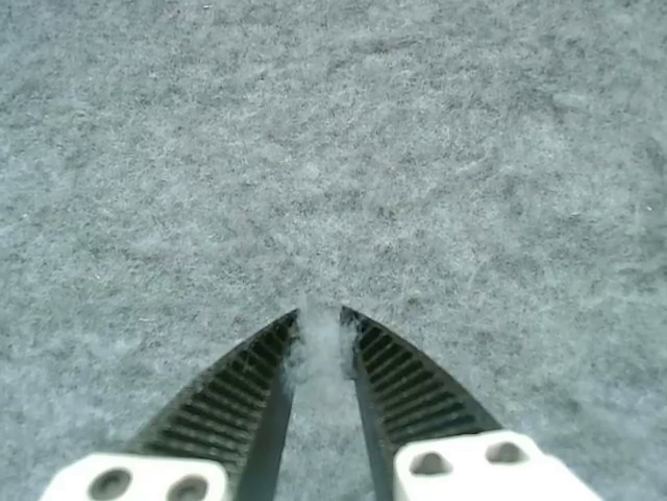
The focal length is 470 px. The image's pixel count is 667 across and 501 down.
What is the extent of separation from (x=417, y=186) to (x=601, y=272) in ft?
0.223

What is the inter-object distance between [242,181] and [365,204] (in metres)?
0.047

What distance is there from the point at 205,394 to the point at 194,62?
14.6 cm

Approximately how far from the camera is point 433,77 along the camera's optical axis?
182 millimetres

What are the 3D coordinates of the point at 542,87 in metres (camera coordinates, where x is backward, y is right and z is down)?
(-0.177, 0.079, -0.061)

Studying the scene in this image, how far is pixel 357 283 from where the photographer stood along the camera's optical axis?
6.40 inches

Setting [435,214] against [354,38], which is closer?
[435,214]

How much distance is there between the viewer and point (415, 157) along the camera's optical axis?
0.174m

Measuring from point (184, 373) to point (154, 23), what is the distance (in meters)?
0.144

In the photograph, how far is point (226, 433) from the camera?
8.6cm

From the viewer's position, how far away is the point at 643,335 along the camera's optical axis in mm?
151

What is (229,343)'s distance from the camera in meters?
0.160

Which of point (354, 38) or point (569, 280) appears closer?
point (569, 280)

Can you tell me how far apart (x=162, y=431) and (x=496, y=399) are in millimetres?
105

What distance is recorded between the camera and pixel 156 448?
8.0 centimetres

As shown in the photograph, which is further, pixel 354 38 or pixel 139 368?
pixel 354 38

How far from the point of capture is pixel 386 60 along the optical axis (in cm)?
18.6

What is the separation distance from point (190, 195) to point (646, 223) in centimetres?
16.2

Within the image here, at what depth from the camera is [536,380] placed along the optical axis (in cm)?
15.0

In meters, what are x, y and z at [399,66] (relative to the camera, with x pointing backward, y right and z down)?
(-0.184, 0.026, -0.072)

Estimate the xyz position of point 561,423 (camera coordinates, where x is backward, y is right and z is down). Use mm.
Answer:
(-146, 70, 54)
